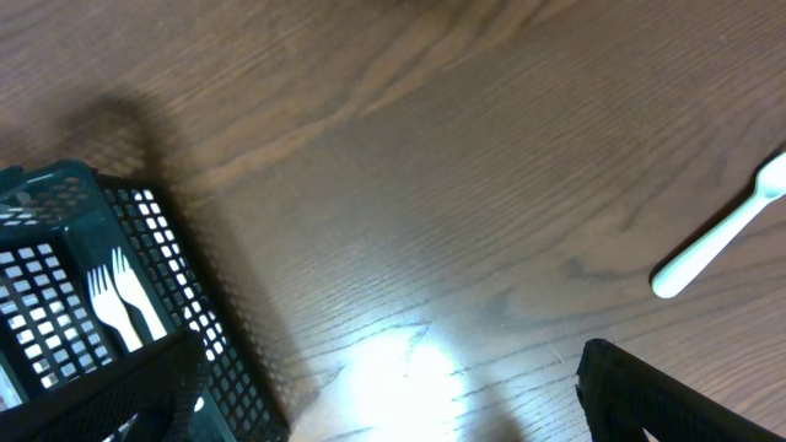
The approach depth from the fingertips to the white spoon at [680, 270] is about 19.9 centimetres.
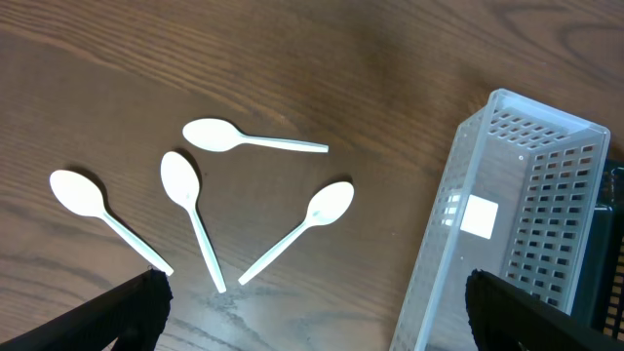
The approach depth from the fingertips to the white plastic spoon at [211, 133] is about 28.2 centimetres.
